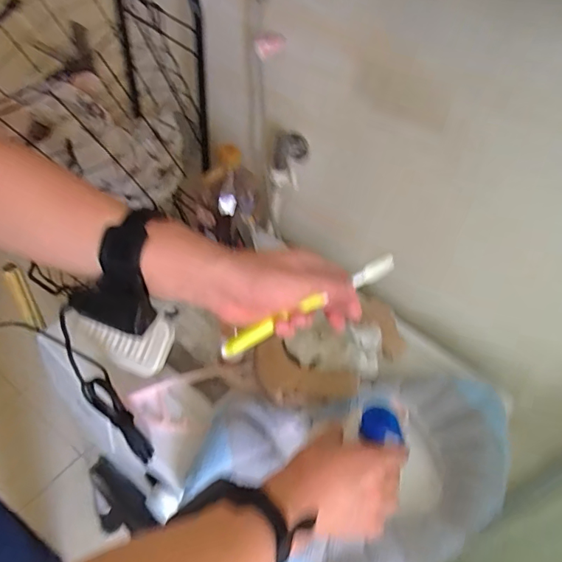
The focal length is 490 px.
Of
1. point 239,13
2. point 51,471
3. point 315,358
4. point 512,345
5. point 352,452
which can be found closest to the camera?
point 352,452

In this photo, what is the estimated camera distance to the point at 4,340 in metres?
1.66

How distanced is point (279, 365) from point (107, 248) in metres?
0.32

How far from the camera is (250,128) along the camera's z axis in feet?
2.70

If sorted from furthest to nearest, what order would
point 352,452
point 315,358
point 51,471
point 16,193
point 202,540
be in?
1. point 51,471
2. point 315,358
3. point 352,452
4. point 16,193
5. point 202,540

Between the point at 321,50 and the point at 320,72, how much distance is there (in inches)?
1.27

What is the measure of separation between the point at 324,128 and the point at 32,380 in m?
1.42

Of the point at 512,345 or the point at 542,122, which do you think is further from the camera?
the point at 512,345

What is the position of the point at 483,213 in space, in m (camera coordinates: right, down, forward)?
(0.295, -0.098, 0.708)

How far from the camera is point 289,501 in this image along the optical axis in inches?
16.91

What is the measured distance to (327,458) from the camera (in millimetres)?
461

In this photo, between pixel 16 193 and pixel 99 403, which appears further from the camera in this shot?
pixel 99 403

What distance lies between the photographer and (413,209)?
75.9 centimetres

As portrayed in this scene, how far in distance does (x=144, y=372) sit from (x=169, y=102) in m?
0.53

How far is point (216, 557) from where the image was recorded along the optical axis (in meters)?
0.33

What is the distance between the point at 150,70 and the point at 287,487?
0.78 metres

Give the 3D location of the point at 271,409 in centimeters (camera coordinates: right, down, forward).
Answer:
(-1.2, 17.2, 65.0)

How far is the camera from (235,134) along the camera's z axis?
33.08 inches

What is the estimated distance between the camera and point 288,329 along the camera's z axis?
47.2cm

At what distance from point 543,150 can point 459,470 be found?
408mm

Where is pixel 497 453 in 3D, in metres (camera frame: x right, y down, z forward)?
(0.274, 0.218, 0.616)

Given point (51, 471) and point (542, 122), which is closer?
point (542, 122)

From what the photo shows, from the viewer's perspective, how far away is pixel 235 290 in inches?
15.87
